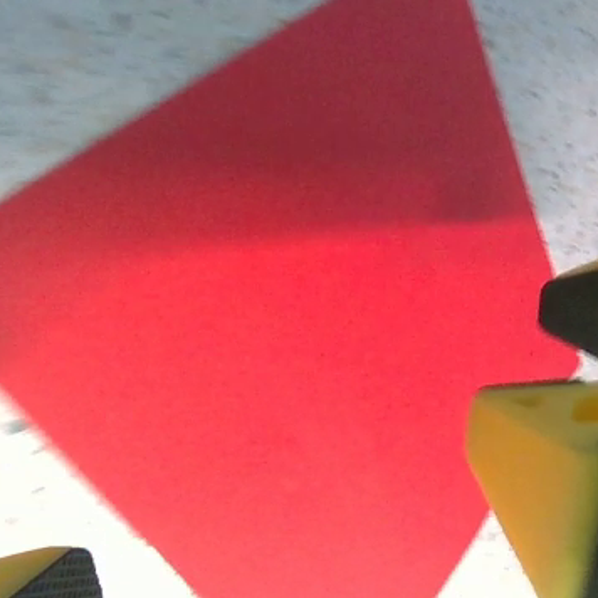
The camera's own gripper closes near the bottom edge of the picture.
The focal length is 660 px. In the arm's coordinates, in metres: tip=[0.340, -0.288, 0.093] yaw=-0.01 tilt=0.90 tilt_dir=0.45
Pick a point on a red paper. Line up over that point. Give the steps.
Red paper: pixel (252, 304)
Spot straight below the gripper: (117, 464)
Error right in the picture: about 0.038 m
Error up in the picture: about 0.035 m
Picture right, in the arm's axes = (cos(yaw), sin(yaw)) = (cos(-0.01), sin(-0.01)) = (1.000, -0.010)
Picture up, in the arm's axes = (-sin(yaw), cos(yaw)) = (0.010, 1.000)
Move = error right * picture right + error up * picture up = 0.038 * (1.000, -0.010) + 0.035 * (0.010, 1.000) = (0.038, 0.035) m
Goal = tip + move = (0.340, -0.288) + (0.038, 0.035) = (0.378, -0.253) m
Distance to move = sqrt(0.038^2 + 0.035^2) = 0.052 m
Lined up to begin with (within 0.02 m)? 0.052 >= 0.02, so no
